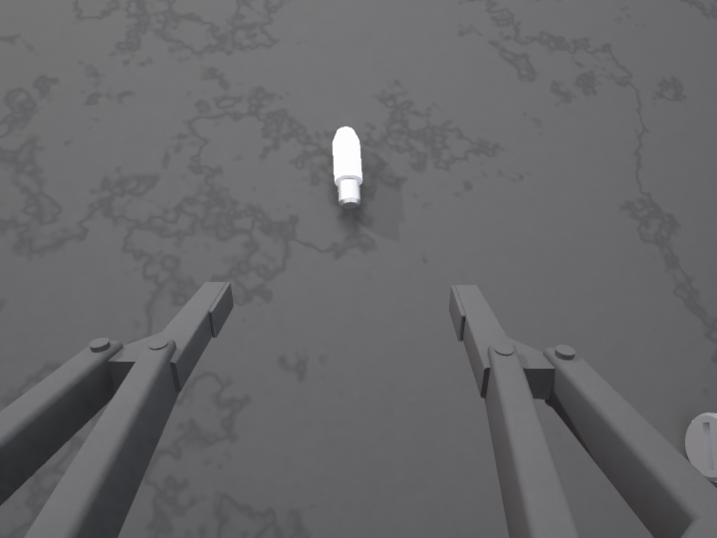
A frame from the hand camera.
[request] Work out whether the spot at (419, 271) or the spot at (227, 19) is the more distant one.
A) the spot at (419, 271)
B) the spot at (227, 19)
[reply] B
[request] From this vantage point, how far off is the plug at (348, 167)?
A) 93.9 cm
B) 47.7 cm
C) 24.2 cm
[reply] C
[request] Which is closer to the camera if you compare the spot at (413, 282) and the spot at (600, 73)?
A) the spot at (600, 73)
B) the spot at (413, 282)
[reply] B
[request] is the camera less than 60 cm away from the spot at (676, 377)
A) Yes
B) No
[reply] A
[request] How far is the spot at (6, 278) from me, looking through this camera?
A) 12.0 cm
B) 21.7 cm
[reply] B
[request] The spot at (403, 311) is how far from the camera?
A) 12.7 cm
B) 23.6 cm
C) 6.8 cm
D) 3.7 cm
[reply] B
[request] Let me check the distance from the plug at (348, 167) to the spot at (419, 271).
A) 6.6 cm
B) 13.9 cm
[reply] A
